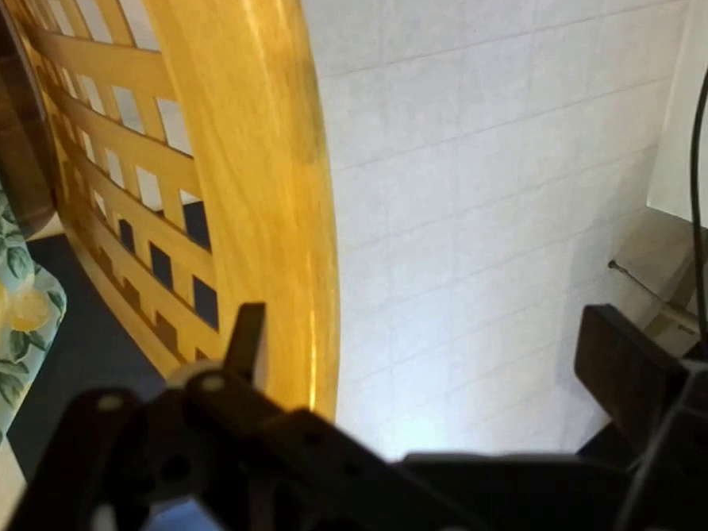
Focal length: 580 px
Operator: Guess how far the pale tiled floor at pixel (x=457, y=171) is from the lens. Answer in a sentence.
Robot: The pale tiled floor at pixel (x=457, y=171) sits 1.6 m from the camera.
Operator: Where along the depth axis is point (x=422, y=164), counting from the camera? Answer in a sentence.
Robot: In this image, the depth of point (x=422, y=164) is roughly 1.5 m.
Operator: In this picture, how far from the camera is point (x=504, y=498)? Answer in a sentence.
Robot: The depth of point (x=504, y=498) is 0.1 m.
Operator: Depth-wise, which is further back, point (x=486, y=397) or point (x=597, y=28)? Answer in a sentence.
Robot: When point (x=486, y=397) and point (x=597, y=28) are compared by camera distance, the farther is point (x=486, y=397).
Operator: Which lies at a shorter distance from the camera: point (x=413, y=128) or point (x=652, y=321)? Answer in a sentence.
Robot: Comparing point (x=413, y=128) and point (x=652, y=321), the smaller distance from the camera belongs to point (x=413, y=128).
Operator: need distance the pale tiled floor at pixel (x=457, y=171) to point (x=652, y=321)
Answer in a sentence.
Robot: Measured in 3D, the distance from the pale tiled floor at pixel (x=457, y=171) to point (x=652, y=321) is 1.3 m.
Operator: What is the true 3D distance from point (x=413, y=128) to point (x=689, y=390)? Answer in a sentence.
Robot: Measured point to point, point (x=413, y=128) and point (x=689, y=390) are 1.4 m apart.
